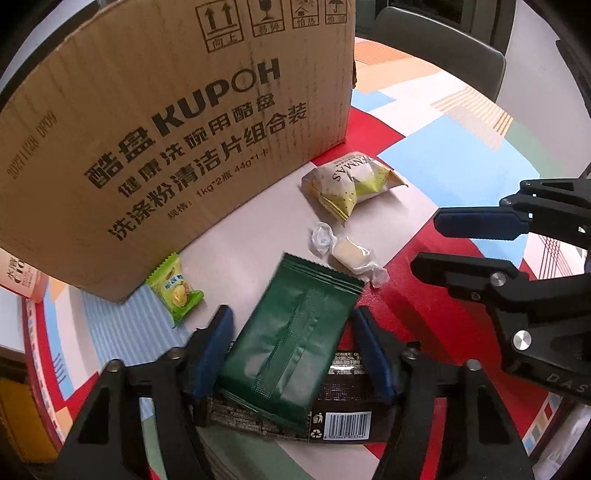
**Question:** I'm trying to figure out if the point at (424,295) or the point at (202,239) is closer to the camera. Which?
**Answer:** the point at (424,295)

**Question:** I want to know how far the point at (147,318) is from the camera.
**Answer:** 134mm.

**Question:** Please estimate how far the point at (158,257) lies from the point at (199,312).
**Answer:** It's about 47mm.

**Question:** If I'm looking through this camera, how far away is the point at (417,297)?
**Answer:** It's about 123mm away.

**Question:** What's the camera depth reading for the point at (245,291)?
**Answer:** 136mm.

